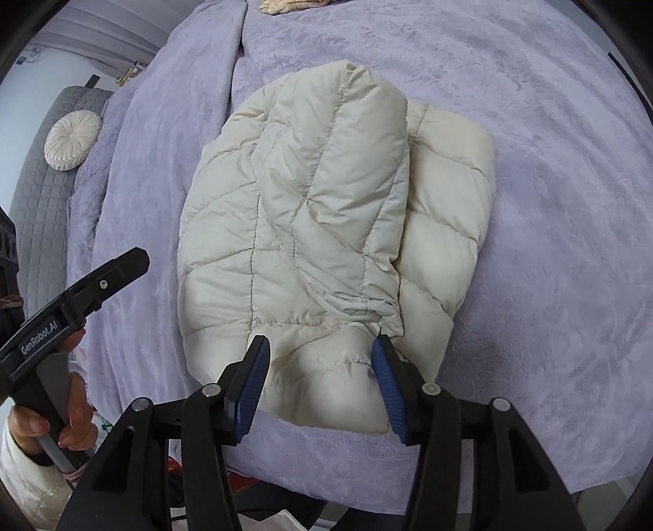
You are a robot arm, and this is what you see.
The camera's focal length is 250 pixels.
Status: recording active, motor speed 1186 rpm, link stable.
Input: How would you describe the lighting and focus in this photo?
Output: The scene is evenly lit and mostly in sharp focus.
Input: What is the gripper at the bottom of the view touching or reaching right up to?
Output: The cream quilted item
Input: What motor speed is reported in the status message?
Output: 1186 rpm
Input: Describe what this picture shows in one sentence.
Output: A black gripper with blue-padded fingers is at the edge of a folded cream quilted garment on a lavender plush cover, with another hand-held gripper device at the left.
Input: depth from camera for the point at (154, 276)
Answer in mm. Reply in plain English.
Output: The scene depth at the point at (154, 276) is 347 mm.
Input: Work out how far the folded cream quilted puffer jacket at (326, 228) is from the camera's viewpoint. Answer in mm. Reply in plain English.
Output: The folded cream quilted puffer jacket at (326, 228) appears at a camera distance of 121 mm.
Input: Using depth, how far is the folded cream quilted puffer jacket at (326, 228) from the point at (183, 286) in mm? Reply in plain English.
Output: A string stretched from the folded cream quilted puffer jacket at (326, 228) to the point at (183, 286) would measure 121 mm.
Input: Depth comparison between the point at (186, 83) and the point at (372, 425): which is farther? Reply in plain English.
Output: Comparing the point at (186, 83) with the point at (372, 425), the object at greater depth is the point at (186, 83).
